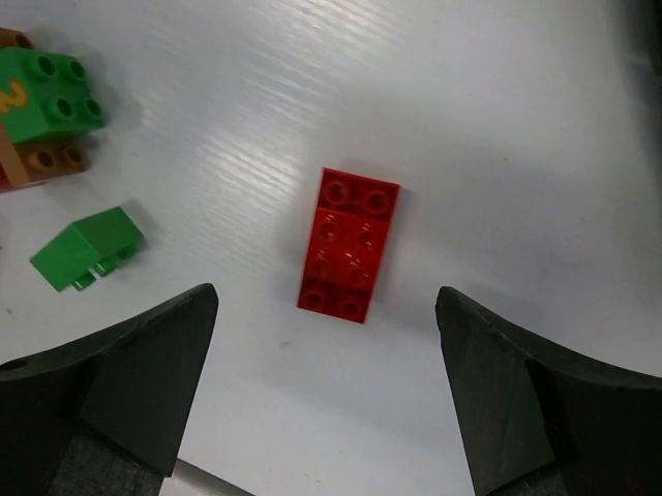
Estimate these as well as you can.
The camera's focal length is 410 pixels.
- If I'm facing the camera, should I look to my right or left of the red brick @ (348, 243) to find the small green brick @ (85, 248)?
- right
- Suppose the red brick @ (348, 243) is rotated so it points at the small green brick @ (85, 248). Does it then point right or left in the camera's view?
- left
